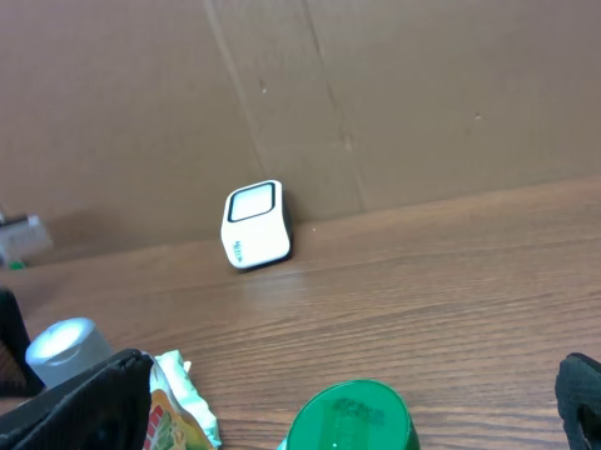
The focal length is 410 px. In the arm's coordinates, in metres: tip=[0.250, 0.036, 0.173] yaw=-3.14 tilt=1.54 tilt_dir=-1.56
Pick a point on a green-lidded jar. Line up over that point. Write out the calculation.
Green-lidded jar: at (354, 418)
Where the gripper would land: below the image
Error right in the image ≈ -0.032 m
Error up in the image ≈ 0.074 m
Image right, in the arm's axes = (cos(yaw), sin(yaw)) = (cos(-3.14), sin(-3.14)) = (-1.000, -0.002)
Image up, in the arm's axes = (-sin(yaw), cos(yaw)) = (0.002, -1.000)
Move = error right * image right + error up * image up = -0.032 * (-1.000, -0.002) + 0.074 * (0.002, -1.000) = (0.032, -0.074) m
Target = tip + move = (0.250, 0.036) + (0.032, -0.074) = (0.282, -0.038) m
Length of the move = sqrt(0.032^2 + (-0.074)^2) = 0.081 m
Lined up to begin with (within 0.02 m)? 0.081 >= 0.02, so no
